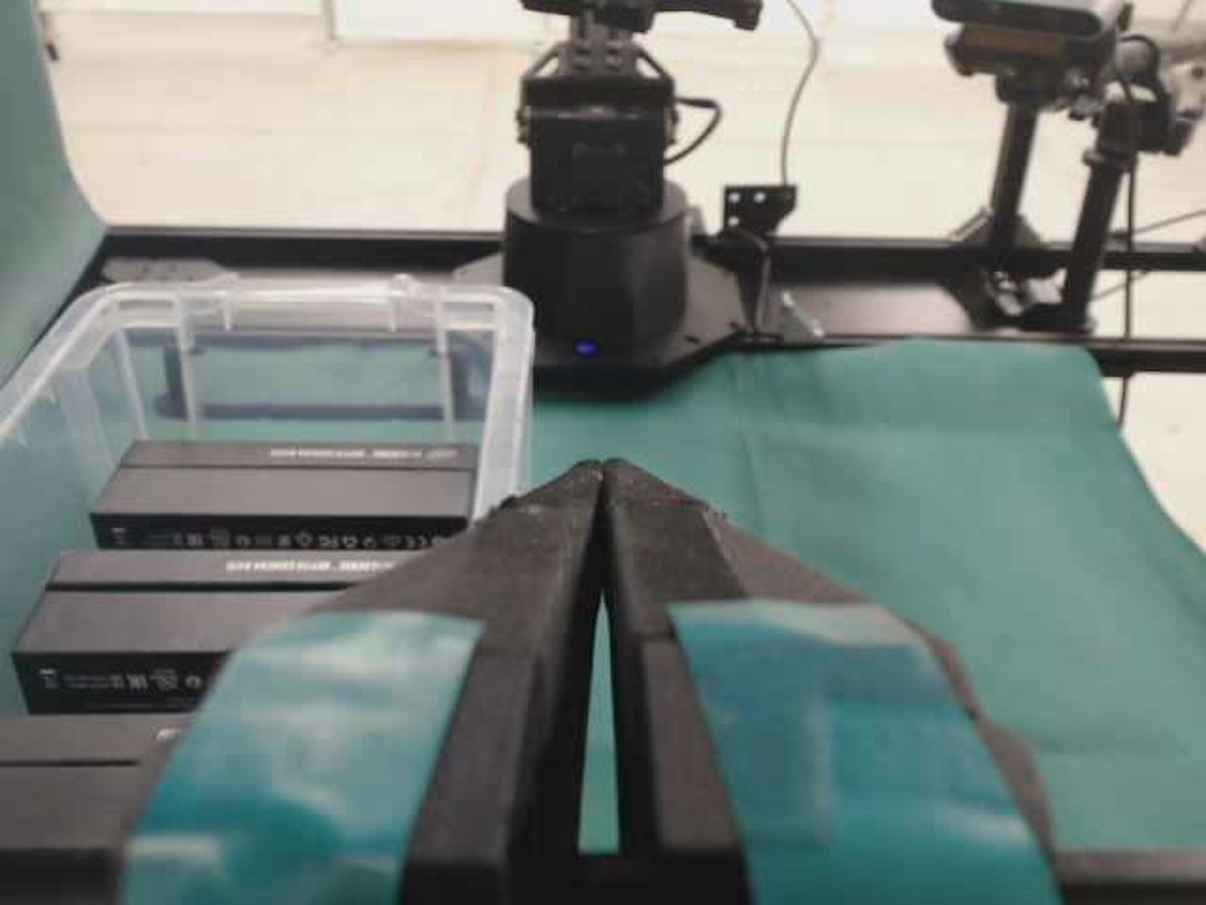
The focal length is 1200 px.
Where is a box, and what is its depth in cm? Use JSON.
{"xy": [178, 494], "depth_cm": 39.2}
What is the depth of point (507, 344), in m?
0.42
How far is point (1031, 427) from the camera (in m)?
0.59
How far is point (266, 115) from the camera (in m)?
1.59
